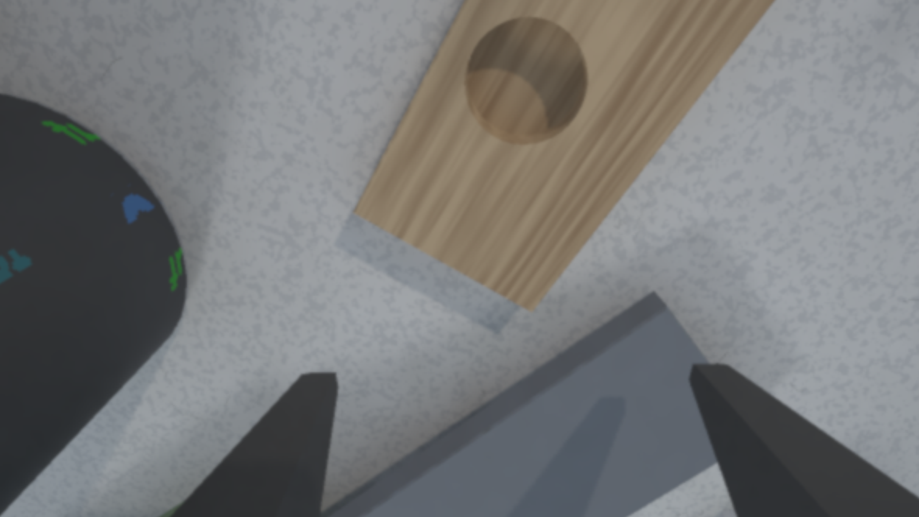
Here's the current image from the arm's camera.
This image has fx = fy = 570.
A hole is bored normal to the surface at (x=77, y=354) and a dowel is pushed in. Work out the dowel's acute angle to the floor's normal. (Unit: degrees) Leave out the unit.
90
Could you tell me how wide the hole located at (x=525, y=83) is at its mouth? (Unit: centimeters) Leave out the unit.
2.1
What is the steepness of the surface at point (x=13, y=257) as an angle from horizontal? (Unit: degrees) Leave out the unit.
90
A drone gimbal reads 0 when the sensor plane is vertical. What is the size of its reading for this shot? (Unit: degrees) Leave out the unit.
63
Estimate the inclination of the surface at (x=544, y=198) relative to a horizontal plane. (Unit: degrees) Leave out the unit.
0
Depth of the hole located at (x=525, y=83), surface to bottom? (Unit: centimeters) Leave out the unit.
0.7
